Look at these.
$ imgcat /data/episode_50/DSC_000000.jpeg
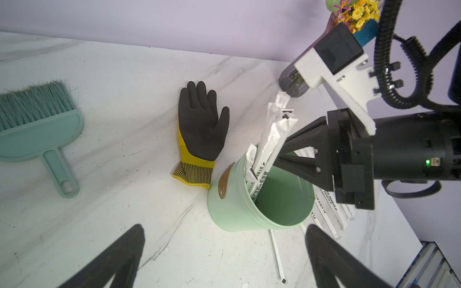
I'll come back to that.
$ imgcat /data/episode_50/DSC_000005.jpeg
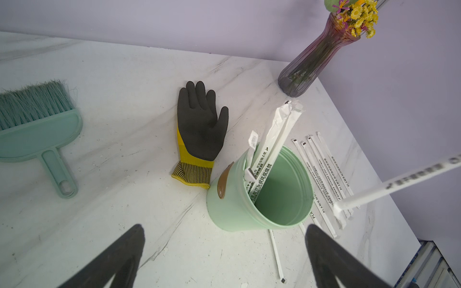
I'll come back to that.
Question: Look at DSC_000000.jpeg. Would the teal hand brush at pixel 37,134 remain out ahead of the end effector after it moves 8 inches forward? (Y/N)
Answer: N.

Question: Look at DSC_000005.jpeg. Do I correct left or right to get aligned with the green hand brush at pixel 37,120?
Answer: It's left for the green hand brush at pixel 37,120.

